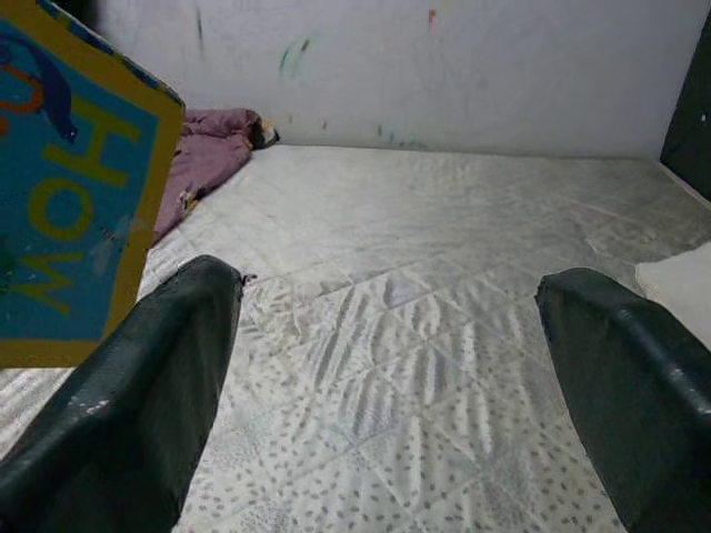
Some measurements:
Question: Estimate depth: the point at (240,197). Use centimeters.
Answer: Maybe 116.7 centimeters.

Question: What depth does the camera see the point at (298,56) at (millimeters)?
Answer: Depth: 1424 millimeters.

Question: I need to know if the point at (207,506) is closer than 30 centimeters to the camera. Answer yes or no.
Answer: no

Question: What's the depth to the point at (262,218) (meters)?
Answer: It's about 1.054 meters away.

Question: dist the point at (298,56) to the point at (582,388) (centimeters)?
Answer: approx 151.6 centimeters

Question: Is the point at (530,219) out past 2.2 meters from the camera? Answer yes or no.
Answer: no

